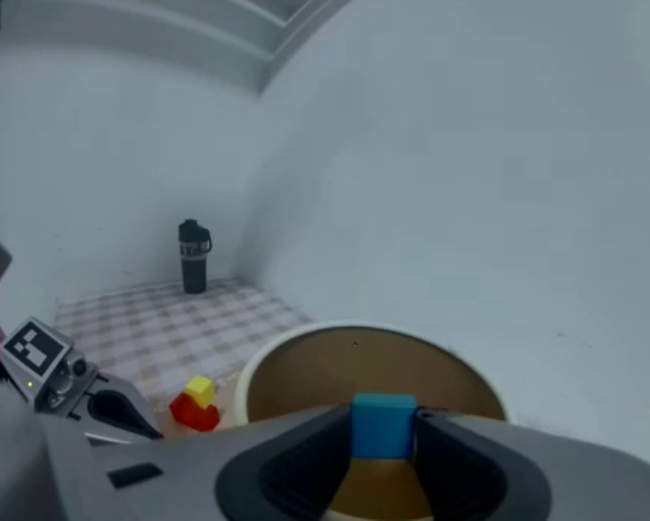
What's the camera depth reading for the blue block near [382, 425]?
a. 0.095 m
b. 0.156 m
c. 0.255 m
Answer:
a.
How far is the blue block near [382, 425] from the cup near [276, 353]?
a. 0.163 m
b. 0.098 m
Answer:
b.
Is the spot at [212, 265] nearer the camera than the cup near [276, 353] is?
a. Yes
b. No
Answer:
b.
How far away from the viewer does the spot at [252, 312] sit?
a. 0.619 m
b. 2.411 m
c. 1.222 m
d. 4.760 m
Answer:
a.
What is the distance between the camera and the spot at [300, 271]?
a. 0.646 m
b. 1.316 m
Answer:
a.
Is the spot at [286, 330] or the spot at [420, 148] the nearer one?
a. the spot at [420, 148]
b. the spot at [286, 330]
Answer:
a.
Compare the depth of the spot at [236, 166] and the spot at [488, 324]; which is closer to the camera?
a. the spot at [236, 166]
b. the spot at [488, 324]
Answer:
b.
